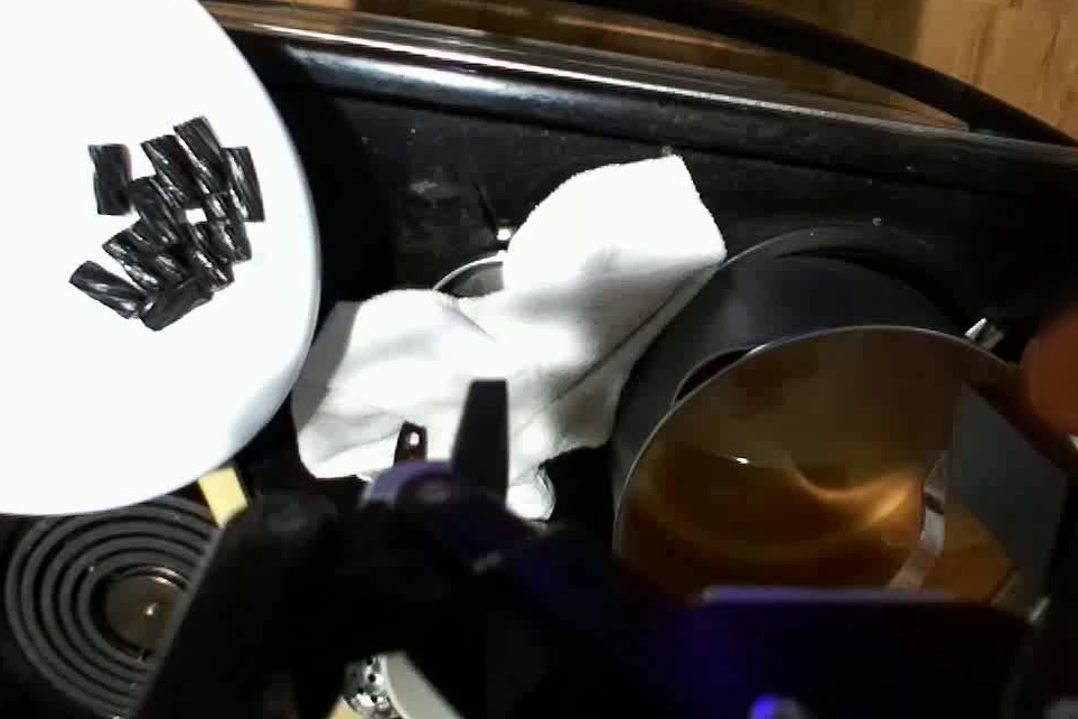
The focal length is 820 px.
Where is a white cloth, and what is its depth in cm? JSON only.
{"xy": [615, 250], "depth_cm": 45.2}
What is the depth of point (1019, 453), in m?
0.134
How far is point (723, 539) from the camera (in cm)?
47.5
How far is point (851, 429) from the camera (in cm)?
43.9
